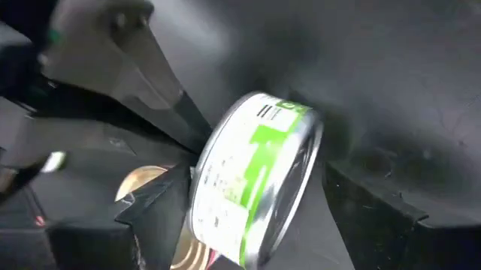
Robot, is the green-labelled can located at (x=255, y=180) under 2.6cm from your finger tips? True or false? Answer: True.
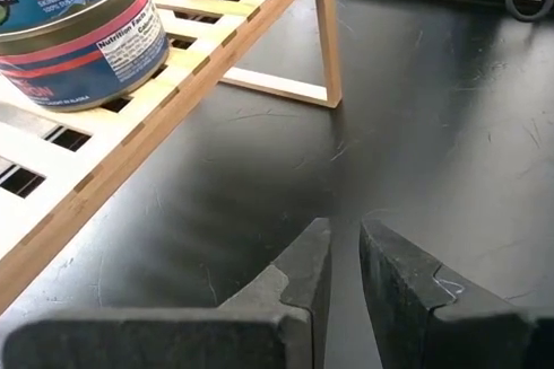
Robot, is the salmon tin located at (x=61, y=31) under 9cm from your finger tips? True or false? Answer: False.
